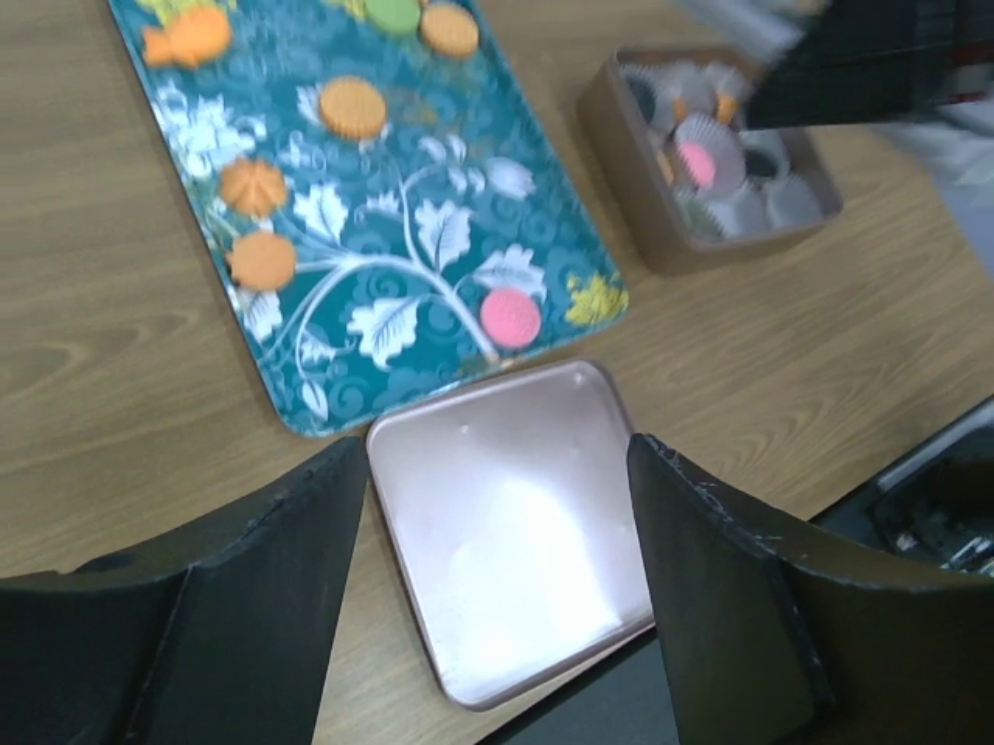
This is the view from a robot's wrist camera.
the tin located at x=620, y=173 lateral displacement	right: 10cm
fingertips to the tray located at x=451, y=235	31cm
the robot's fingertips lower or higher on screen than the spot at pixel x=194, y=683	higher
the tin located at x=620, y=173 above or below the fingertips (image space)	above
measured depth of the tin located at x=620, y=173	49cm
